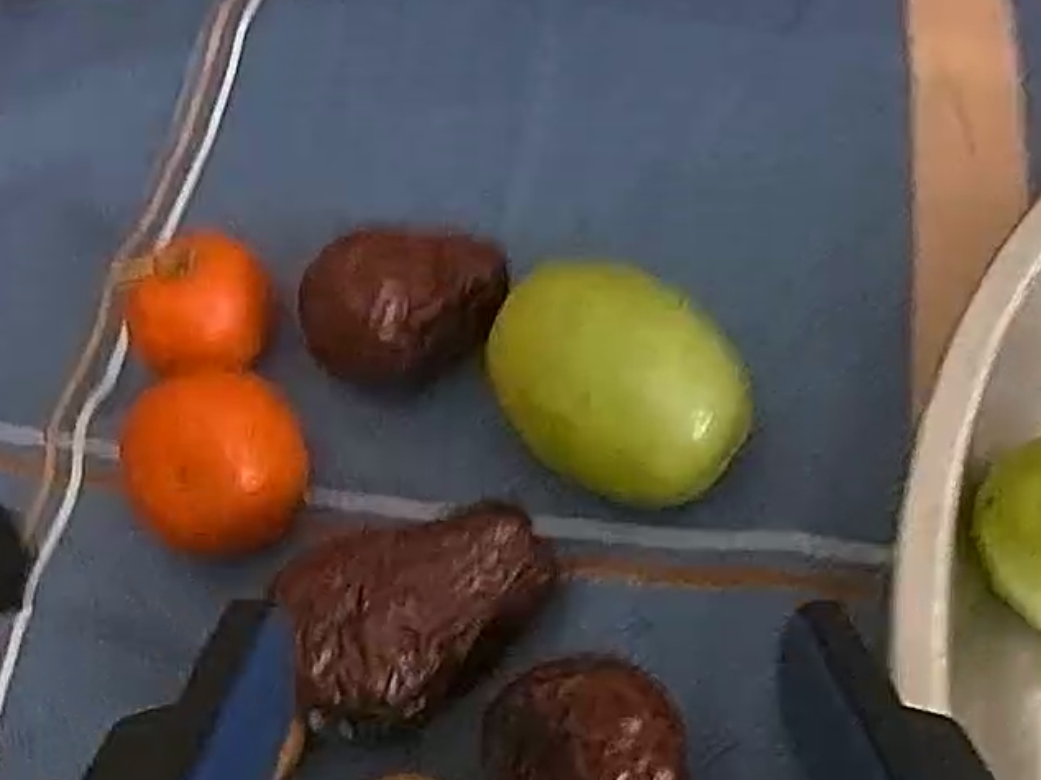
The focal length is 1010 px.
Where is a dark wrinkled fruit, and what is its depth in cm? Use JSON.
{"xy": [582, 734], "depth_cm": 14.5}
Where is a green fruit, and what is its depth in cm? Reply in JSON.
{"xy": [618, 378], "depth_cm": 17.1}
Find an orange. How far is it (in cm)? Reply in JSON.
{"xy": [217, 467], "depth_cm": 18.7}
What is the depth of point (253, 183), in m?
0.26
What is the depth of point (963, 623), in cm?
14.2
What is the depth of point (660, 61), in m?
0.24
